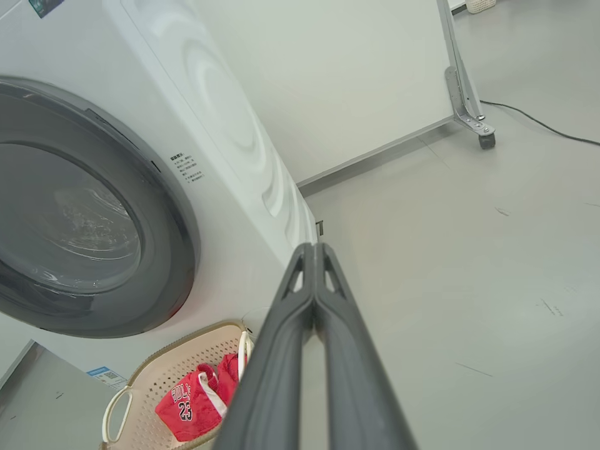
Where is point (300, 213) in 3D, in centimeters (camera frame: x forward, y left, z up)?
(73.1, 0.3, 2.8)

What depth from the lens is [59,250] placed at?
538 millimetres

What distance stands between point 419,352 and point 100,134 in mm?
553

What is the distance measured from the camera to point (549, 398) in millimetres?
379

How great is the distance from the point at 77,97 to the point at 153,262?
0.248 metres

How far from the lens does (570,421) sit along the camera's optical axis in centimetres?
35.2

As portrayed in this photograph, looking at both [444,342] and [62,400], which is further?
[62,400]

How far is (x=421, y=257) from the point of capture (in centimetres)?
66.0

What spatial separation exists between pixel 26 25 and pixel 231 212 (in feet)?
1.019

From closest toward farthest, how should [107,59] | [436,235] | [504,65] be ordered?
[107,59] < [436,235] < [504,65]

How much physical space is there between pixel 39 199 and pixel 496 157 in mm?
984

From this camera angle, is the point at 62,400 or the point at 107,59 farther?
the point at 62,400

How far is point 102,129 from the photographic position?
35.8 centimetres

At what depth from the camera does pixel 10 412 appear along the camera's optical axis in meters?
0.966

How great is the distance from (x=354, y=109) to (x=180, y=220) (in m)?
0.688

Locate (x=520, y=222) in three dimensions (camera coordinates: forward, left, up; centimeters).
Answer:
(61.1, -43.8, 0.4)

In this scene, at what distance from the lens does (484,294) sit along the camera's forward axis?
1.743ft

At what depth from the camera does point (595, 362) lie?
38.6 cm

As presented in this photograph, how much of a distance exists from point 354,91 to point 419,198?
359 mm

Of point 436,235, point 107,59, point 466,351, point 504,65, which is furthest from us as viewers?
point 504,65

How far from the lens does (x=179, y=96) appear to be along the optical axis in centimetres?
39.2

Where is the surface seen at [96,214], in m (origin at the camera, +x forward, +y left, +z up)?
(0.491, 0.330, 0.017)
